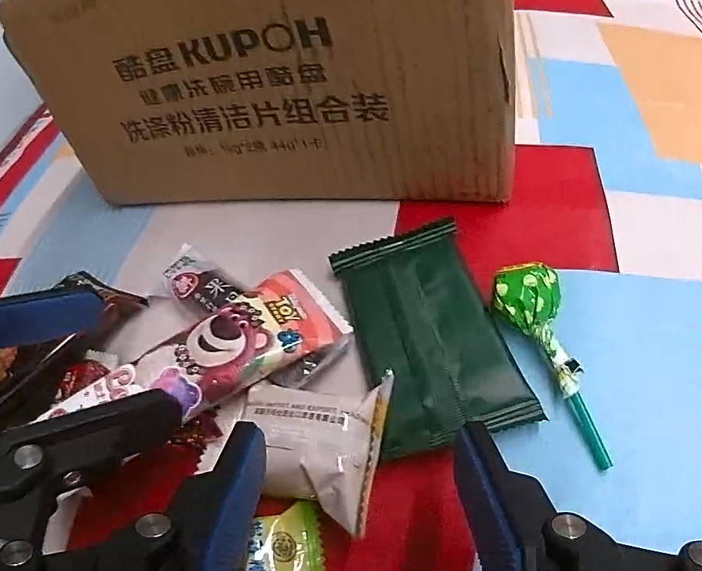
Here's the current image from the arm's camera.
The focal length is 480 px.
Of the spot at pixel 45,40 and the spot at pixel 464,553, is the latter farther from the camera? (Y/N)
N
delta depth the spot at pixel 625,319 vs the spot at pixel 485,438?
5.5 centimetres
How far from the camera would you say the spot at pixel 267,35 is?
16.1 centimetres
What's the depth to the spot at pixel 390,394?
15.8 centimetres
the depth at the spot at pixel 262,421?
14.2 centimetres
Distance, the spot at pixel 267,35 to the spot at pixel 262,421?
13.5 centimetres
